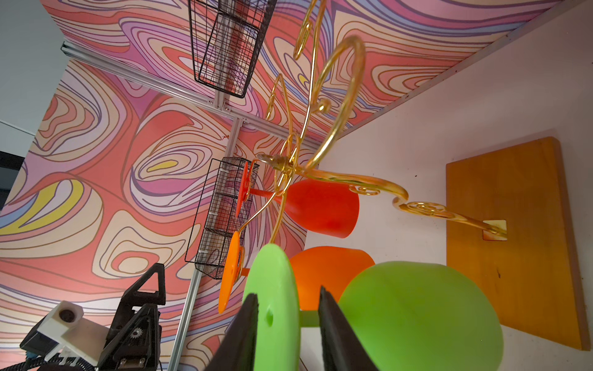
Work out how far point 125,127 is from point 214,205. Use centimeters. Just the number.

39.3

I'd like the distance from the camera to point 250,53. Use centimeters. Just the number.

55.2

How much more distant than point 514,109 is point 359,113 in centimeters? Just the number.

35.4

whats closer to the camera point 214,205 or point 153,307

point 153,307

Estimate depth: point 516,253. Use centimeters. Just the number.

25.0

Has point 125,127 got more than 50 centimetres of space between it and the camera? Reply YES or NO.

YES

